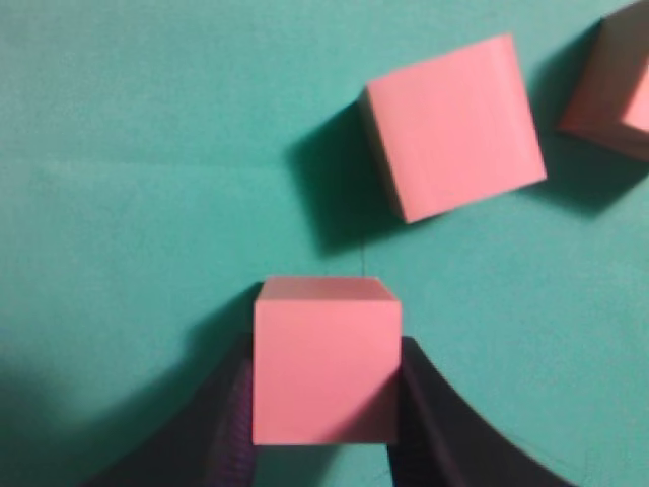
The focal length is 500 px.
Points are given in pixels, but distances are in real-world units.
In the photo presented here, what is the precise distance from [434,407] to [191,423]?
4.0cm

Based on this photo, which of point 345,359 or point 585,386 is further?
point 585,386

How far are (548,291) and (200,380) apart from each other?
0.333 ft

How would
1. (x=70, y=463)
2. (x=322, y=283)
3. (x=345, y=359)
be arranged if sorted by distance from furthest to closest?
1. (x=70, y=463)
2. (x=322, y=283)
3. (x=345, y=359)

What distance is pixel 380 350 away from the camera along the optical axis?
102mm

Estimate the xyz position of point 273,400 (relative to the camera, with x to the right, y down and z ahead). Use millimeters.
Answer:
(-11, 35, 100)

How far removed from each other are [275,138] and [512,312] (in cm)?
8.2

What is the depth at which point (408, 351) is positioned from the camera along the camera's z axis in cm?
10.6

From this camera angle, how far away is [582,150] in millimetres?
134

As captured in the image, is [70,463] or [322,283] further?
[70,463]

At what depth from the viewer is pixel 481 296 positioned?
14.0 cm

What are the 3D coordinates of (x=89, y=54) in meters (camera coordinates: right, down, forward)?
(-0.062, -0.045, 0.131)

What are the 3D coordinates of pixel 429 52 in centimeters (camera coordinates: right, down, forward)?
(2.7, -4.5, 13.0)

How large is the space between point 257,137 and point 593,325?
107 mm

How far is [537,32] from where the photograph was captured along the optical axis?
0.129 m

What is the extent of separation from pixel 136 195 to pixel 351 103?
0.208 ft

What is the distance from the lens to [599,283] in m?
0.139

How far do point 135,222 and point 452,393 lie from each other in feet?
0.308

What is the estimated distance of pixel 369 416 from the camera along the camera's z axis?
0.332 feet

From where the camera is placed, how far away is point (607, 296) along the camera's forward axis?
139mm

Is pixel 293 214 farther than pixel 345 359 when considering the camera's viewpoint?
Yes

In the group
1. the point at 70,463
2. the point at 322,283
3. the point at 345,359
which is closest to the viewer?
the point at 345,359

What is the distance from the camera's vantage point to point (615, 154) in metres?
0.134
